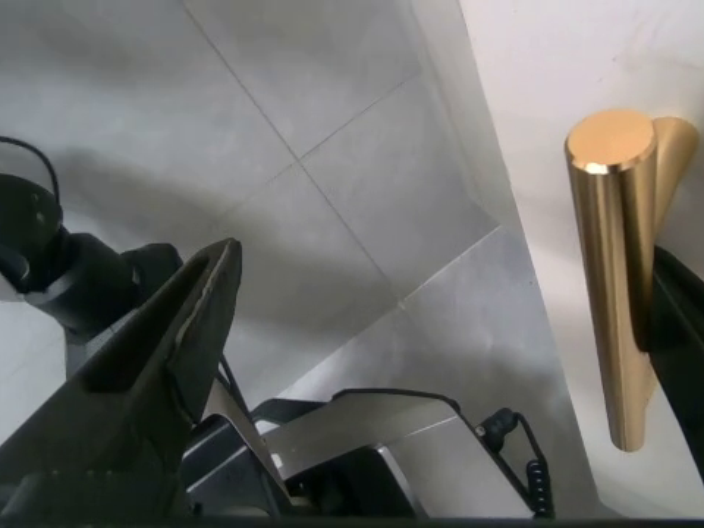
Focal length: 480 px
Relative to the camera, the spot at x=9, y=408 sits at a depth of 71 cm.
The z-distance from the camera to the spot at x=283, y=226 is 70 cm.
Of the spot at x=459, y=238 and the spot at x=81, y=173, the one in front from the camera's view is the spot at x=81, y=173.
